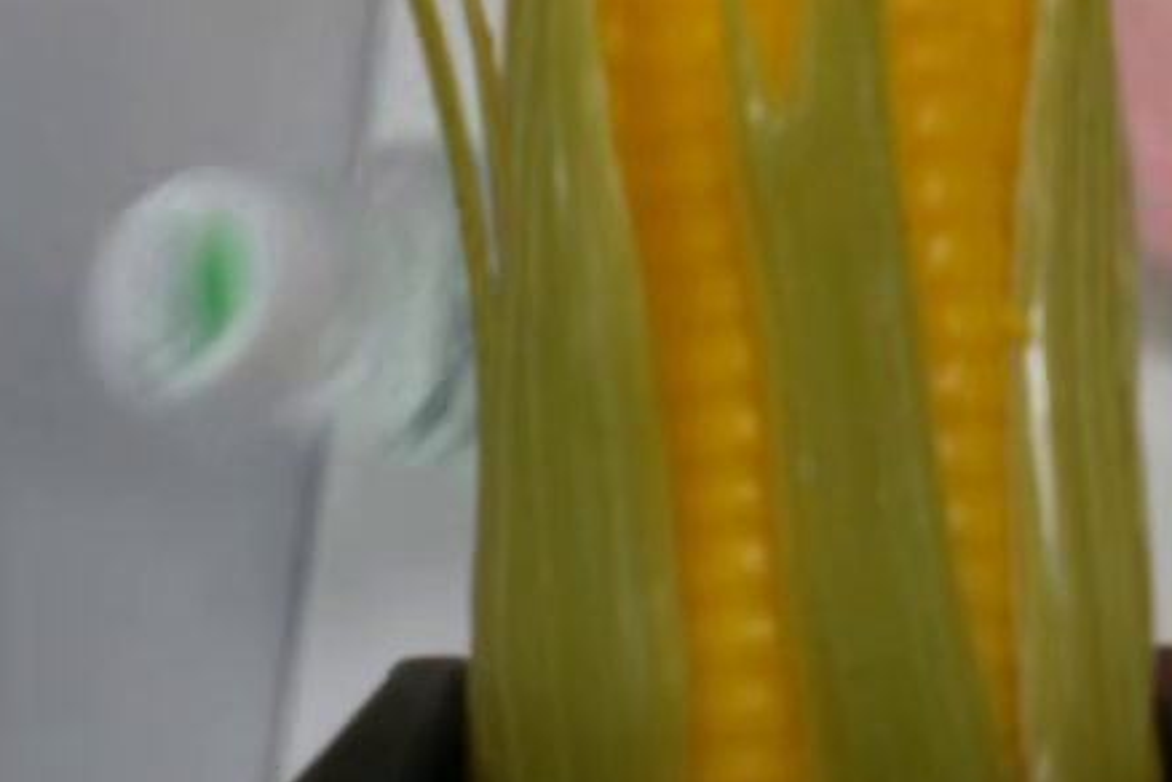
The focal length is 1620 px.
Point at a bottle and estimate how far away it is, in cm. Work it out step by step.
Pixel: (255, 303)
Endpoints: (262, 178), (289, 431)
Span in pixels = sqrt((289 - 262)**2 + (431 - 178)**2) = 254 px
Real span ~ 5.2 cm
Distance from the camera = focal length * real span / span in pixels = 1620 * 5.2 / 254 = 33.2 cm
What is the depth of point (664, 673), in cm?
9.2
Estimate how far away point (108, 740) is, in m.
0.448
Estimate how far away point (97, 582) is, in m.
0.440
